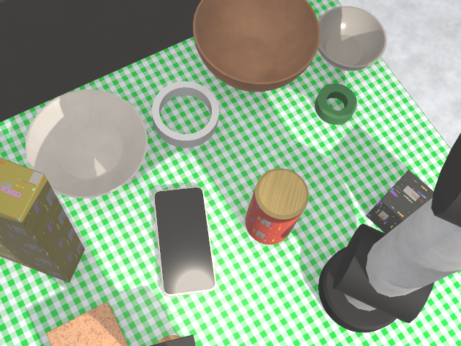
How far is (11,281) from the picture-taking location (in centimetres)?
78.4

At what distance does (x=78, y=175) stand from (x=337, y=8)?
46.9cm

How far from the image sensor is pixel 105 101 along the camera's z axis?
873 mm

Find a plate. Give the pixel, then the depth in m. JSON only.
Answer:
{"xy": [87, 143], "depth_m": 0.861}

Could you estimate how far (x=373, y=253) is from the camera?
2.154ft

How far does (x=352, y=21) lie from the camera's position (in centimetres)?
95.9

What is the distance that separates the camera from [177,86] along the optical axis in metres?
0.884

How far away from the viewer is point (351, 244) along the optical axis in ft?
2.408

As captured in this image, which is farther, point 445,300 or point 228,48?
point 228,48

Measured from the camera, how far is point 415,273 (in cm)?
57.1

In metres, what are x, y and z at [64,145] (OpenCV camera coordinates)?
(-0.235, -0.038, 0.856)

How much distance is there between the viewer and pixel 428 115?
6.240ft

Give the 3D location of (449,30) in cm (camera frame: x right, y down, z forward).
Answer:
(73.5, -47.8, 203.3)

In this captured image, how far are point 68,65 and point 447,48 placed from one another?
1.271 metres

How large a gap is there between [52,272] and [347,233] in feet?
1.312

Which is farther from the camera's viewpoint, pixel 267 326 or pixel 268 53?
pixel 268 53

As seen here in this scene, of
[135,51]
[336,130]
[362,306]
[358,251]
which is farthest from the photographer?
[135,51]

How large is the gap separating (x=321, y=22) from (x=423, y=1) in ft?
4.251
